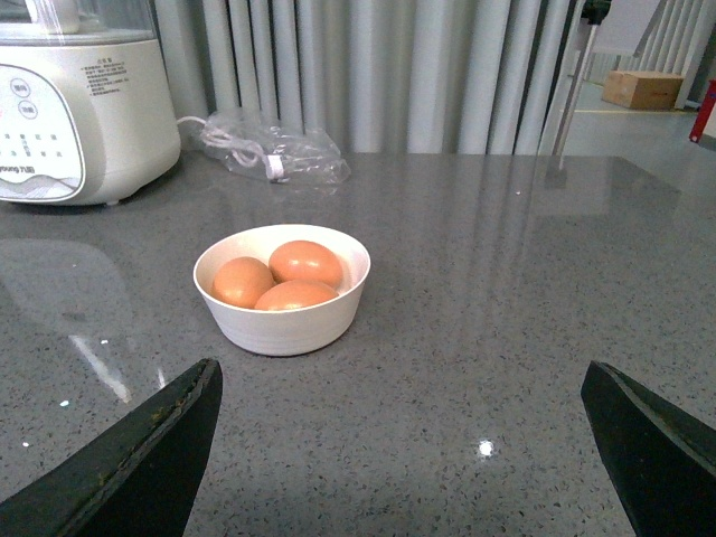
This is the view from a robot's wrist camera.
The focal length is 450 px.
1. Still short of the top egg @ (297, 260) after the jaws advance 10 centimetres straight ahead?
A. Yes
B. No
A
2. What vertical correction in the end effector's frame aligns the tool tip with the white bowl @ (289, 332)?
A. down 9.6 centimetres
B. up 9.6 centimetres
A
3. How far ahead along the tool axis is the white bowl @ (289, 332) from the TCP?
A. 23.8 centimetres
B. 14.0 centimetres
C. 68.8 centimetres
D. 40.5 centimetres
B
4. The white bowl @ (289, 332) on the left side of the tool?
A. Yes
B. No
A
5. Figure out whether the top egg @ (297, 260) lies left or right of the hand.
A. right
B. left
B
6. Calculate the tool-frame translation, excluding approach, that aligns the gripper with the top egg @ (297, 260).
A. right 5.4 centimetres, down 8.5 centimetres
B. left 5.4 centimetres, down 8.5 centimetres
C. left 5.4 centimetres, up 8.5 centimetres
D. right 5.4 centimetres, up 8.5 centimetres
B
